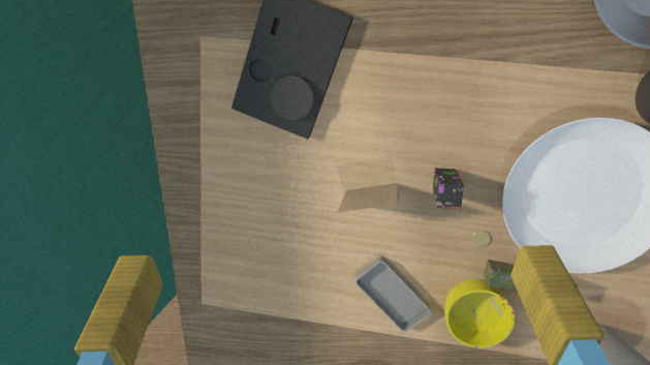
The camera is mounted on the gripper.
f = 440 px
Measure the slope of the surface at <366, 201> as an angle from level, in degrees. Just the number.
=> 90
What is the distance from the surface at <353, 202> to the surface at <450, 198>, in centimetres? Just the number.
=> 10.3
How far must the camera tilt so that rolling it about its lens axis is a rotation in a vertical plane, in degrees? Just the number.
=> 71
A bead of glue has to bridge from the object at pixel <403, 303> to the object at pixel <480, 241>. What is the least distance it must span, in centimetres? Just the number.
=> 9.5
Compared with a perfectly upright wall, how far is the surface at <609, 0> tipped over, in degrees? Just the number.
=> 57
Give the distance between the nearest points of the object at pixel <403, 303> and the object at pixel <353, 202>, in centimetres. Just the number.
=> 7.6
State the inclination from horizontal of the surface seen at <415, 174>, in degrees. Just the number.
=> 0
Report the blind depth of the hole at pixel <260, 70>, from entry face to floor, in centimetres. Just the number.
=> 0.5
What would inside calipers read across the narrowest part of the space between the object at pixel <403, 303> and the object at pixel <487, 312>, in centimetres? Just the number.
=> 1.7
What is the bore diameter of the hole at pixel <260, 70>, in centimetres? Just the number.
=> 2.5
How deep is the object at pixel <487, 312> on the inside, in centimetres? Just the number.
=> 2.6
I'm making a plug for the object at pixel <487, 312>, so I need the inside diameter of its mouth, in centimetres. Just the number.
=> 7.3
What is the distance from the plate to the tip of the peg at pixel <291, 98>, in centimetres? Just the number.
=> 0.9
